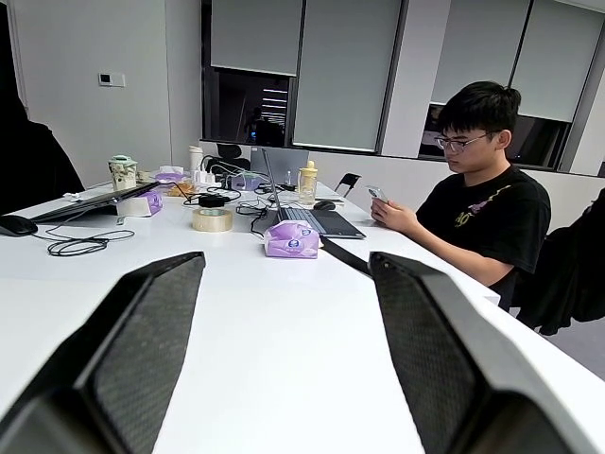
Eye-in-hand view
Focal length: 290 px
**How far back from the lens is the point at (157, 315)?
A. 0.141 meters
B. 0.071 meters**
B

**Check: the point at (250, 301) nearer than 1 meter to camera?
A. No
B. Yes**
B

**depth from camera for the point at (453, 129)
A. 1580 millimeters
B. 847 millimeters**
B

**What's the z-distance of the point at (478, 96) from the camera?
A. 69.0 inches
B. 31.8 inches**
B

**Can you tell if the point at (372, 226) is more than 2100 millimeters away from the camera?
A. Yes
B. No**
B

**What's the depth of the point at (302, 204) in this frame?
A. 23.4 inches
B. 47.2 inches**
B

